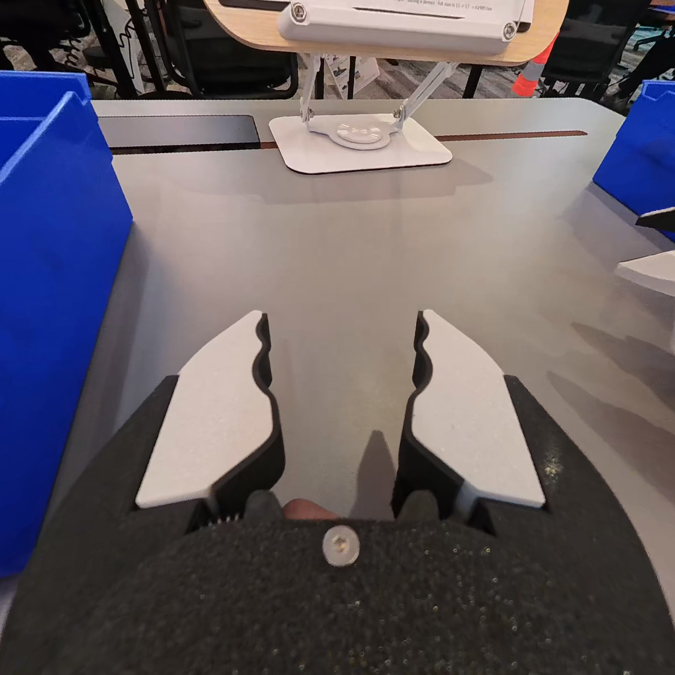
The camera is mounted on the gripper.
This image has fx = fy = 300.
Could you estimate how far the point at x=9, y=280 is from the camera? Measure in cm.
Approx. 13.2cm
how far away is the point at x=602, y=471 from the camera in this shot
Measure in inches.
Approx. 6.8in
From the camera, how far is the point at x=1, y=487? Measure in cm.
Approx. 12.3cm
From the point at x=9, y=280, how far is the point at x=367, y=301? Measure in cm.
Approx. 19.5cm
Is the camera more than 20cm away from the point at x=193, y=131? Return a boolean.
True
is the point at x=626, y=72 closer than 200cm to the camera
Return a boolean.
False
